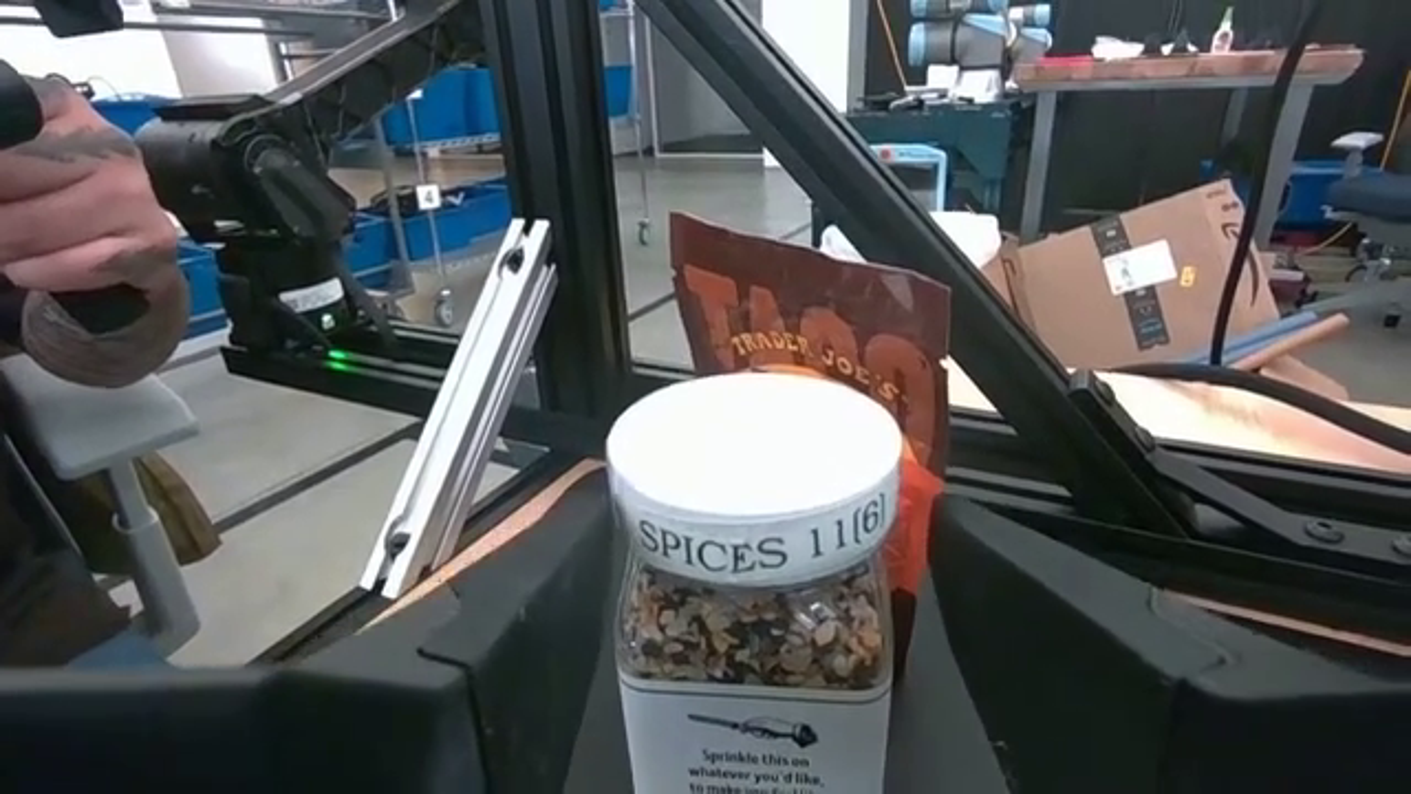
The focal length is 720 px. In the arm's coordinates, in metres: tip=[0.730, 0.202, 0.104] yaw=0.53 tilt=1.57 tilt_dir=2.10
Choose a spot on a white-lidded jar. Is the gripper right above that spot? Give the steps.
White-lidded jar: at (752, 567)
Where the gripper would land: (777, 523)
Error right in the picture ≈ -0.005 m
Error up in the picture ≈ -0.016 m
Picture right, in the arm's axes = (cos(yaw), sin(yaw)) = (cos(0.53), sin(0.53)) = (0.863, 0.506)
Picture up, in the arm's axes = (-sin(yaw), cos(yaw)) = (-0.506, 0.863)
Move = error right × picture right + error up × picture up = -0.005 × (0.863, 0.506) + (-0.016) × (-0.506, 0.863) = (0.004, -0.016) m
Goal = tip + move = (0.730, 0.202) + (0.004, -0.016) = (0.734, 0.186) m
Length of the move = √(0.004² + (-0.016)²) = 0.016 m
Lined up (within 0.02 m)? 0.016 < 0.02, so yes
